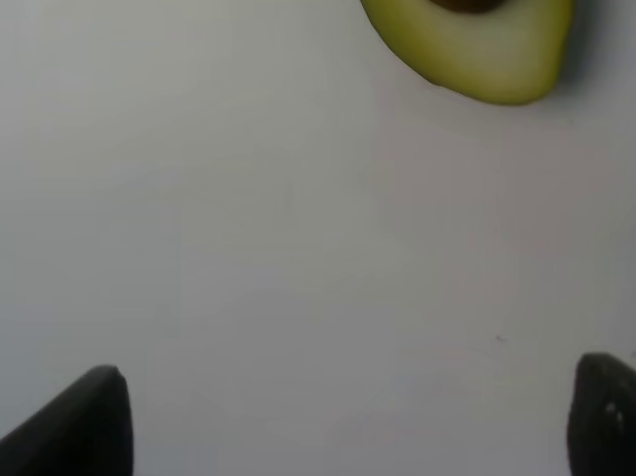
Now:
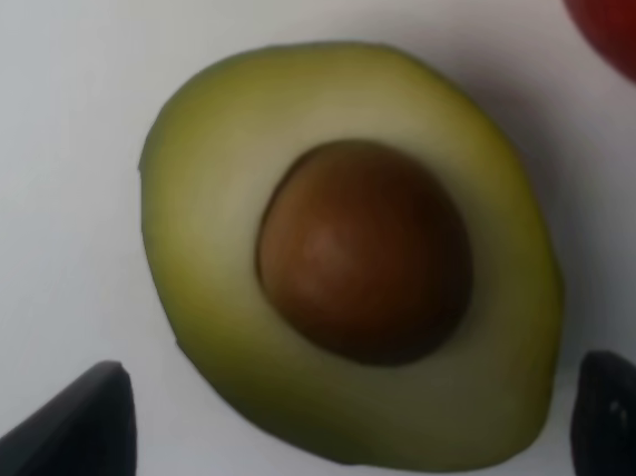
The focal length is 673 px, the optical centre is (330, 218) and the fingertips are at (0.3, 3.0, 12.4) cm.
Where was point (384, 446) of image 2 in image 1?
[458, 76]
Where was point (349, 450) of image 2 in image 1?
[437, 75]
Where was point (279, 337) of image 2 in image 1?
out of view
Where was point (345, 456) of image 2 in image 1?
[434, 78]
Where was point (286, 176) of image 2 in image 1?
out of view
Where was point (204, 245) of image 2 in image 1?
out of view
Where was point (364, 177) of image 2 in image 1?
out of view
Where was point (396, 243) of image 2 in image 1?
out of view
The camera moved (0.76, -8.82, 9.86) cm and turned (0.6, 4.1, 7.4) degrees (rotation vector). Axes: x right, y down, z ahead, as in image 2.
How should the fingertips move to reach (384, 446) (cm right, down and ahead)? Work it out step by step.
In image 1: (458, 76)
Lens distortion: small
With the camera's turn undone = (458, 76) rotated by (-0.6, -4.1, -7.4) degrees = (390, 73)
Shift in y = 73 − 446 = -373 px
Pixels from centre = 73 − 218 = -145 px
Depth = (focal length × move down − pixels from centre × move ahead) ÷ shift = (673 × (-8.82) − (-145) × 9.86) ÷ (-373) = (-5935.86 − (-1429.7)) ÷ (-373) = -4506.16 ÷ (-373) = 12.1 cm
Right of the camera = (x − centre x) × depth ÷ focal length = (384 − 330) × 12.1 ÷ 673 = 1.0 cm
Down from the camera = (y − centre y) × depth ÷ focal length = (446 − 218) × 12.1 ÷ 673 = 4.1 cm
From the fingertips = (right, down, depth) − fingertips = (1.0, 4.1, 12.1) − (0.3, 3.0, 12.4) = (0.7, 1.1, -0.3) cm
Would the fingertips close on that exact spot? yes
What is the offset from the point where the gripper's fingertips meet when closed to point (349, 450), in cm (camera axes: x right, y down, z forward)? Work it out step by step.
In image 1: (437, 75)
Lens distortion: small
With the camera's turn undone = (437, 75) rotated by (-0.6, -4.1, -7.4) degrees = (369, 74)
Shift in y = 74 − 450 = -376 px
Pixels from centre = 74 − 218 = -144 px
Depth = (focal length × move down − pixels from centre × move ahead) ÷ shift = (673 × (-8.82) − (-144) × 9.86) ÷ (-376) = (-5935.86 − (-1419.84)) ÷ (-376) = -4516.02 ÷ (-376) = 12.0 cm
Right of the camera = (x − centre x) × depth ÷ focal length = (349 − 330) × 12.0 ÷ 673 = 0.3 cm
Down from the camera = (y − centre y) × depth ÷ focal length = (450 − 218) × 12.0 ÷ 673 = 4.1 cm
From the fingertips = (right, down, depth) − fingertips = (0.3, 4.1, 12.0) − (0.3, 3.0, 12.4) = (0.0, 1.1, -0.4) cm
Would the fingertips close on that exact spot? yes
